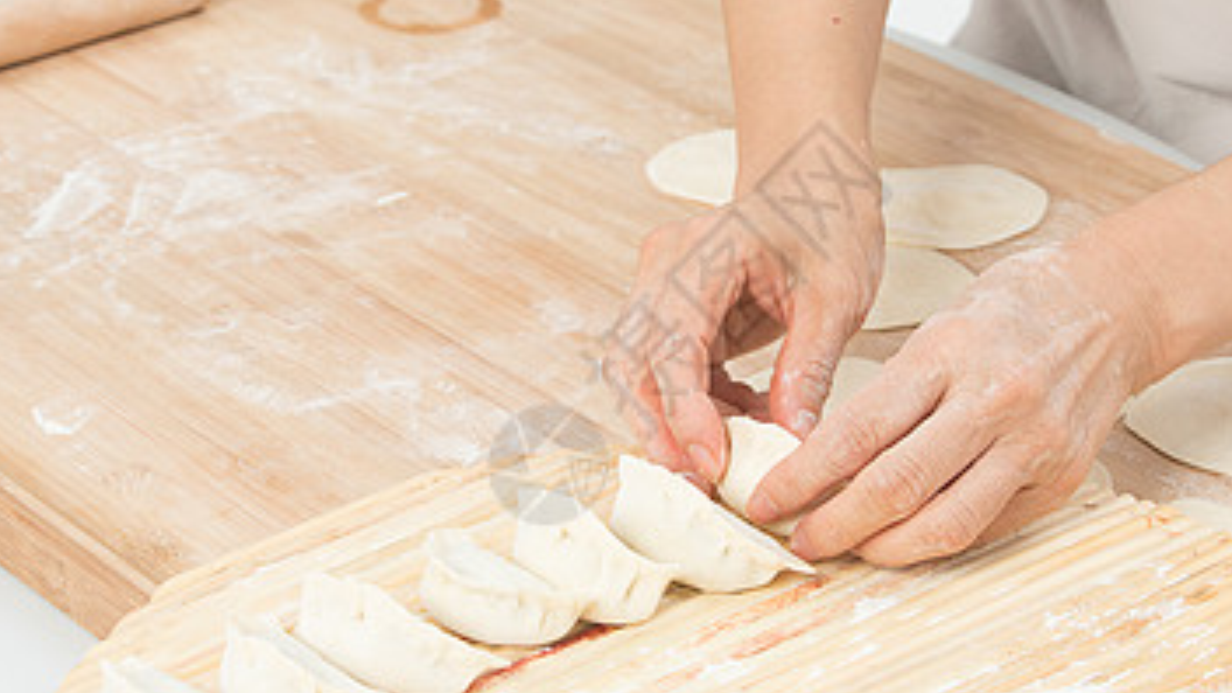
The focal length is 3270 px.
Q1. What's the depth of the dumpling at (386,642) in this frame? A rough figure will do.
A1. 104 centimeters

